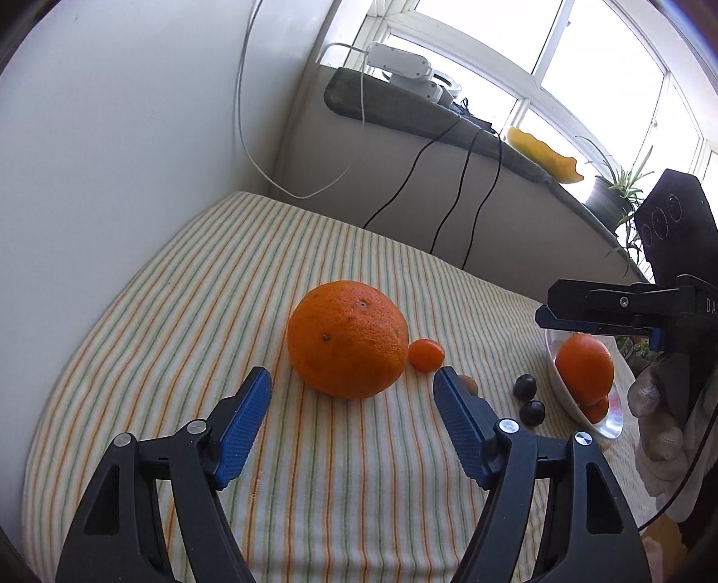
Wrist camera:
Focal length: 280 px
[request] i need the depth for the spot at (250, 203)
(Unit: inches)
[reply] Estimated at 11.2 in.
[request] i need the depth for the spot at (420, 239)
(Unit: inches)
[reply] Estimated at 19.3 in.
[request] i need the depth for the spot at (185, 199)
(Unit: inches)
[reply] Estimated at 7.9 in.
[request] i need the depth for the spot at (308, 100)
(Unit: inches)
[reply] Estimated at 14.5 in.
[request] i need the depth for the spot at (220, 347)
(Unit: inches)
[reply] Estimated at 6.0 in.
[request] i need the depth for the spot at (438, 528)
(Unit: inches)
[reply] Estimated at 4.2 in.
